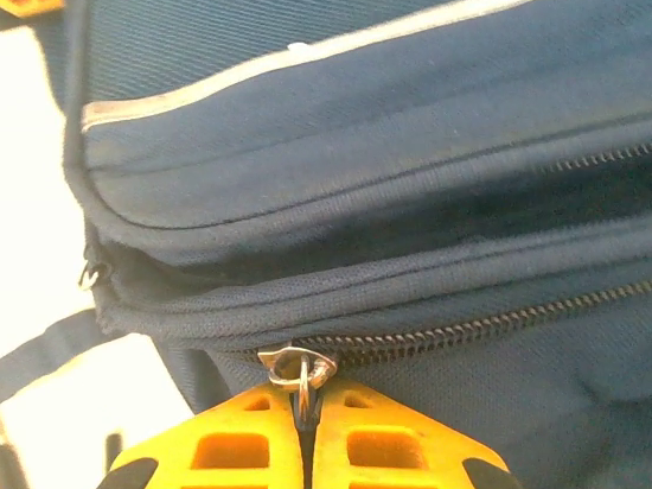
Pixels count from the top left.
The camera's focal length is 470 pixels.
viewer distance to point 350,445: 7cm
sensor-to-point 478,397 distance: 10cm
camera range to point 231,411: 8cm
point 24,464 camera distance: 26cm
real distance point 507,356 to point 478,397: 1cm
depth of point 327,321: 8cm
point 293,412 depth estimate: 8cm
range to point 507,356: 10cm
